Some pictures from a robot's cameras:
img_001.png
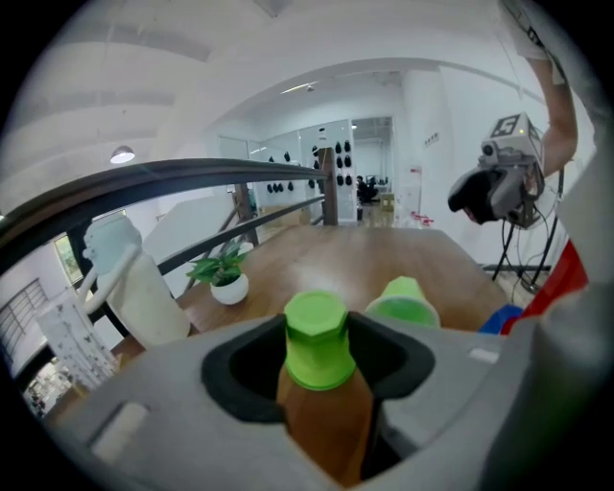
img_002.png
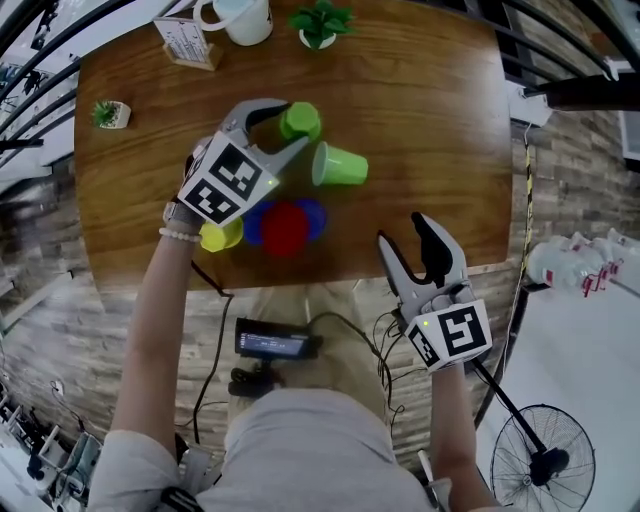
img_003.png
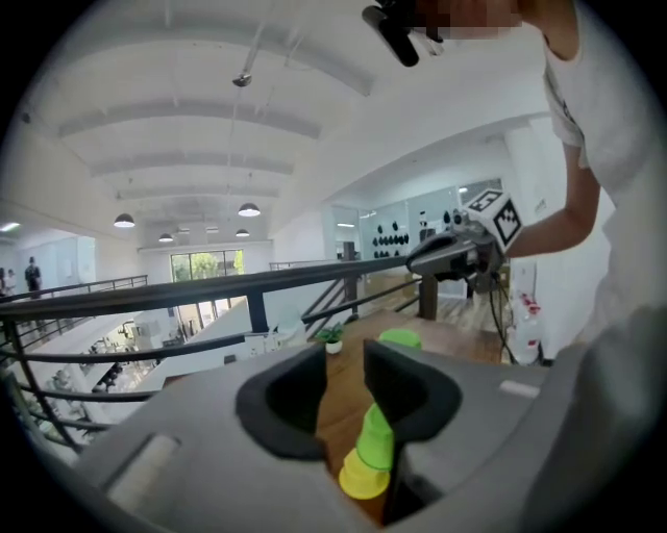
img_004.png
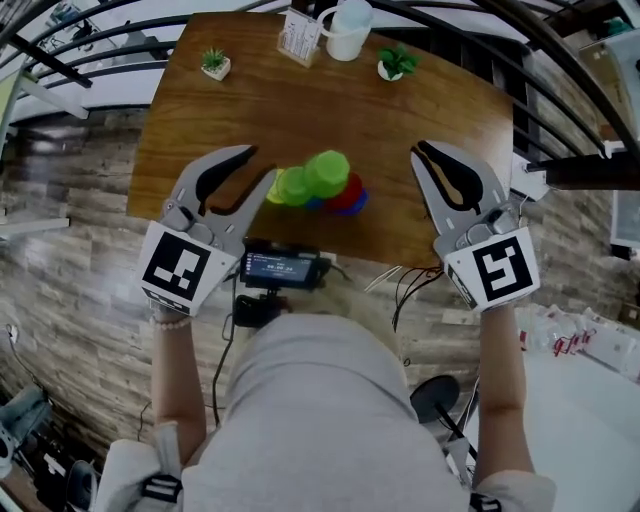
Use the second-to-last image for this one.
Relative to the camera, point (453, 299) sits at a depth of 2973 millimeters.
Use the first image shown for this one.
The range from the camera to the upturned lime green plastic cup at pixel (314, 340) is 100 millimeters.
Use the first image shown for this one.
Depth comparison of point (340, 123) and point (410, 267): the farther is point (340, 123).
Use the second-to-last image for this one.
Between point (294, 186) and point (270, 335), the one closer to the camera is point (270, 335).
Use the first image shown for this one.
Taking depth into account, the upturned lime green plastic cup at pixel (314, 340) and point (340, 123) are 3782 millimeters apart.
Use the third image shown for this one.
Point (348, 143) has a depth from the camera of 2162 millimeters.
